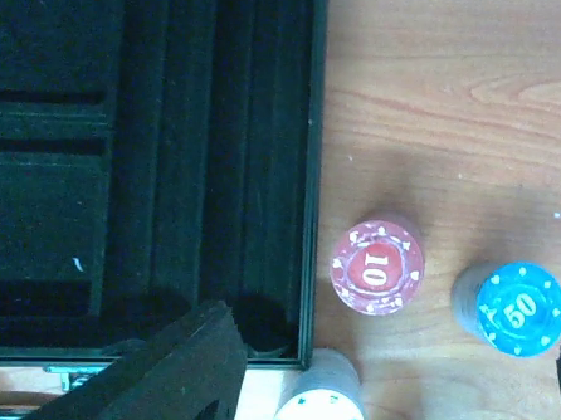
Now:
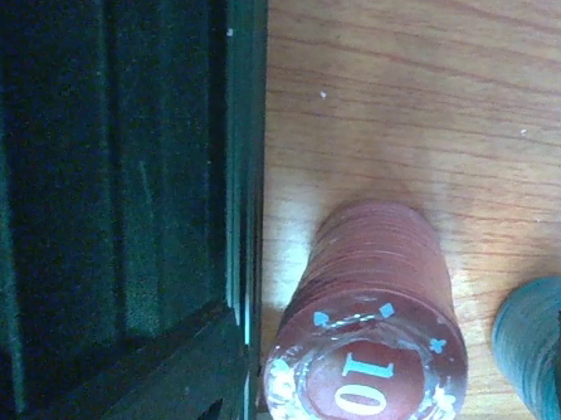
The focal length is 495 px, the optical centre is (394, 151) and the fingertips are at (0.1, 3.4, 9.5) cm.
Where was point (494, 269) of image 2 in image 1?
[450, 258]
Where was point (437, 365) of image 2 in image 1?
[403, 256]
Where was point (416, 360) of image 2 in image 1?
[398, 254]
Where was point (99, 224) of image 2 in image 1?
[235, 225]
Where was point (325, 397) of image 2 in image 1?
[358, 277]
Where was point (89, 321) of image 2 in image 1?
[226, 280]
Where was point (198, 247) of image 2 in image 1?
[286, 237]
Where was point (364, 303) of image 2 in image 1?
[370, 227]
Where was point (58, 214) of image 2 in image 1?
[217, 218]
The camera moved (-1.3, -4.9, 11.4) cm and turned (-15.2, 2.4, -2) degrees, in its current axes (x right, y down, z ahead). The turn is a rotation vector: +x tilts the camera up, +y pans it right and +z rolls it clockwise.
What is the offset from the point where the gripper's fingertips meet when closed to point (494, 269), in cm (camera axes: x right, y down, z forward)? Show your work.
Same point in image 1: (450, 258)
Lens distortion: small
Without the rotation = (450, 258) rotated by (15.2, -2.4, 2) degrees = (427, 126)
Shift in y = 126 − 269 = -143 px
Pixels from centre = 126 − 151 = -25 px
Depth = (focal length × move down − pixels from centre × move ahead) / shift = (495 × (-4.9) − (-25) × 11.4) / (-143) = (-2425.5 − (-285)) / (-143) = -2140.5 / (-143) = 15.0 cm
Right of the camera = (x − centre x) × depth / focal length = (494 − 394) × 15.0 / 495 = 3.0 cm
Down from the camera = (y − centre y) × depth / focal length = (269 − 151) × 15.0 / 495 = 3.6 cm
From the fingertips = (right, down, depth) − fingertips = (3.0, 3.6, 15.0) − (0.1, 3.4, 9.5) = (2.9, 0.2, 5.5) cm
Would the fingertips close on that exact spot? no
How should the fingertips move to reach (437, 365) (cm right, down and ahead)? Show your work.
Same point in image 1: (403, 256)
Lens distortion: small
Without the rotation = (403, 256) rotated by (15.2, -2.4, 2) degrees = (381, 123)
Shift in y = 123 − 365 = -242 px
Pixels from centre = 123 − 151 = -28 px
Depth = (focal length × move down − pixels from centre × move ahead) / shift = (495 × (-4.9) − (-28) × 11.4) / (-242) = (-2425.5 − (-319.2)) / (-242) = -2106.3 / (-242) = 8.7 cm
Right of the camera = (x − centre x) × depth / focal length = (437 − 394) × 8.7 / 495 = 0.8 cm
Down from the camera = (y − centre y) × depth / focal length = (365 − 151) × 8.7 / 495 = 3.8 cm
From the fingertips = (right, down, depth) − fingertips = (0.8, 3.8, 8.7) − (0.1, 3.4, 9.5) = (0.7, 0.4, -0.8) cm
Would the fingertips close on that exact spot? yes
